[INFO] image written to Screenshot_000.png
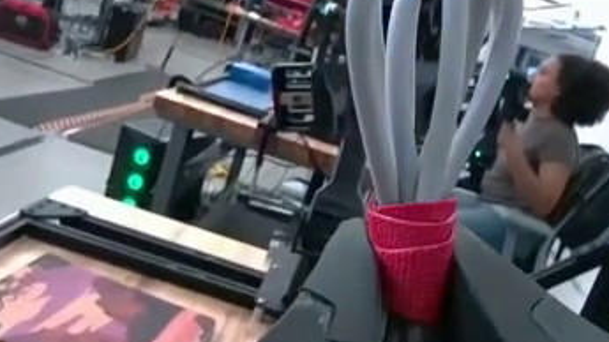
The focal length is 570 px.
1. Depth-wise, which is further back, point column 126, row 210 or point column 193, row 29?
point column 193, row 29
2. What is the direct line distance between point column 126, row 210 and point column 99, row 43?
about 211.3 inches
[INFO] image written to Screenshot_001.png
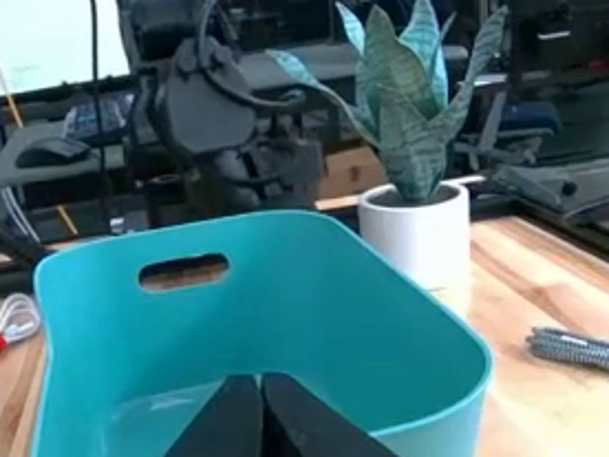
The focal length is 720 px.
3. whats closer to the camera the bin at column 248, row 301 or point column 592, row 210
the bin at column 248, row 301
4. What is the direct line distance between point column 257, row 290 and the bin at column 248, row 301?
about 0.4 inches
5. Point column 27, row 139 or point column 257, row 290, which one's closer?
point column 257, row 290
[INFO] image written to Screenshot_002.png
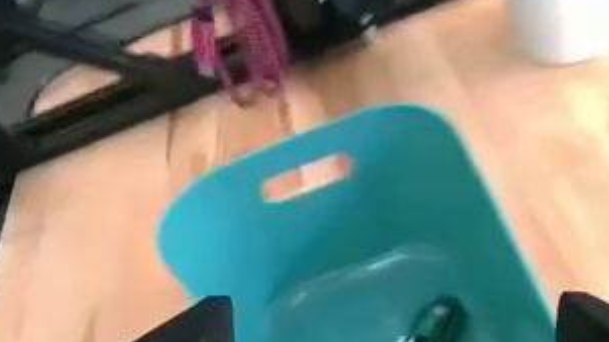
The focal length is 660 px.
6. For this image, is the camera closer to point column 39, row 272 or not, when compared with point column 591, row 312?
no
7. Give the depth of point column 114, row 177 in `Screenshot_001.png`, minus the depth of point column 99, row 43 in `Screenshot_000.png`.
-186.5 inches
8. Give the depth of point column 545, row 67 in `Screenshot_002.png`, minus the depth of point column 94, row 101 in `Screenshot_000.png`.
-159.0 inches
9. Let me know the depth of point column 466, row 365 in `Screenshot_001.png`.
about 10.8 inches
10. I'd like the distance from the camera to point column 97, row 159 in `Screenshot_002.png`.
about 27.2 inches
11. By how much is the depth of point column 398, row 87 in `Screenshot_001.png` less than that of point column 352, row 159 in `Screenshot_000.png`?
4.0 inches
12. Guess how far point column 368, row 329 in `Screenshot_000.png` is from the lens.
about 2.6 inches
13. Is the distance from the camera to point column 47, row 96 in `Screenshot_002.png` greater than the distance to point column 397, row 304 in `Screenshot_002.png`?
yes
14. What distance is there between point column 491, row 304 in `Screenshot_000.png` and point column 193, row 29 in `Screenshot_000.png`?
about 236.7 inches
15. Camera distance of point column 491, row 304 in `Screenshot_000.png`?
about 2.8 inches
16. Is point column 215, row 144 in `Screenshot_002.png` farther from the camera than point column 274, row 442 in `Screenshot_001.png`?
yes
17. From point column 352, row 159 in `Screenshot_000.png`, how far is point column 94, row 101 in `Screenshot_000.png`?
about 167.7 inches
